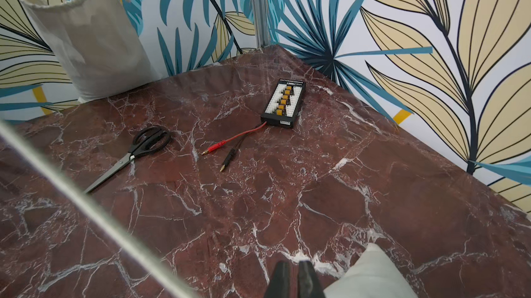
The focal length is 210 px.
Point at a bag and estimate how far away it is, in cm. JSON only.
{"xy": [88, 33], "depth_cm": 32.9}
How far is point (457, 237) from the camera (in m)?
0.293
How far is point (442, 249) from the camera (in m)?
0.283
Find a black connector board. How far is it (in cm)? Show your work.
Location: (282, 108)
Endpoints: (269, 97), (300, 107)
Span in pixels = √((300 - 269)² + (107 - 97)²) = 33 px
Actual span ≈ 7.1 cm
Depth = focal length × actual span / span in pixels = 210 × 7.1 / 33 = 45.2 cm
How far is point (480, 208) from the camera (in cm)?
32.0
